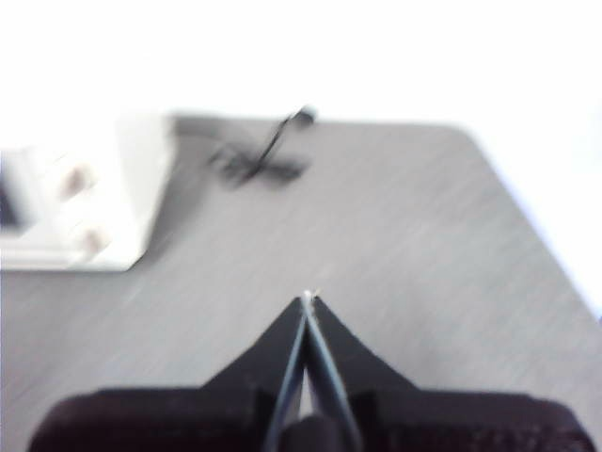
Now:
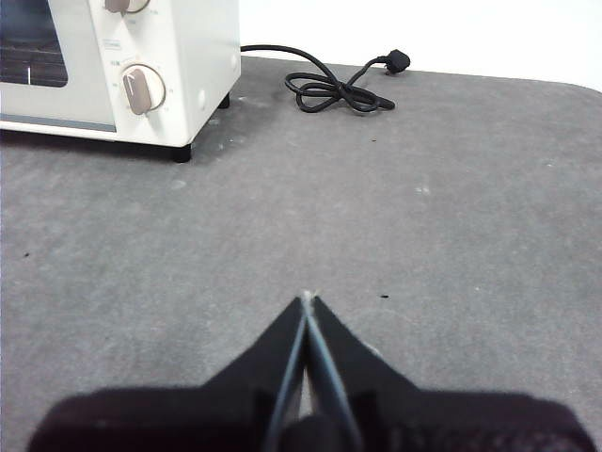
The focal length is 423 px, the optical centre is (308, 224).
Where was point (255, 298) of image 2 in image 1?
hidden
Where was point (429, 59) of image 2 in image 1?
[334, 109]
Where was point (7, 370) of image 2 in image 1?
out of view
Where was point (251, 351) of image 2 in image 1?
on the gripper
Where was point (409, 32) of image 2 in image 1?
[316, 89]
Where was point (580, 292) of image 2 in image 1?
[428, 359]
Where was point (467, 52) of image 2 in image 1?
[365, 103]
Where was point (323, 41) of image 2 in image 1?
[240, 97]
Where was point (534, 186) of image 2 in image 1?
[408, 257]
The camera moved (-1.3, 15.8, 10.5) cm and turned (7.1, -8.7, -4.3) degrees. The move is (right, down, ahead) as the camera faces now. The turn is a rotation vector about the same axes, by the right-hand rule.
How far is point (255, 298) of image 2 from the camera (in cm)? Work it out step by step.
In image 1: hidden, so can't triangulate
Depth: about 27.5 cm
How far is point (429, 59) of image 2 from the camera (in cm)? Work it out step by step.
In image 1: (334, 109)
Lens distortion: small
Without the rotation = (334, 109) rotated by (-7.1, 8.7, 4.3) degrees = (405, 167)
Disparity in y = 167 - 59 = 108 px
Pixels from centre = 167 - 224 = -57 px
Depth = (focal length * move down - pixels from centre * move ahead) / disparity = (423 * 15.8 - (-57) * 10.5) / 108 = (6683.4 - (-598.5)) / 108 = 7281.9 / 108 = 67.4 cm
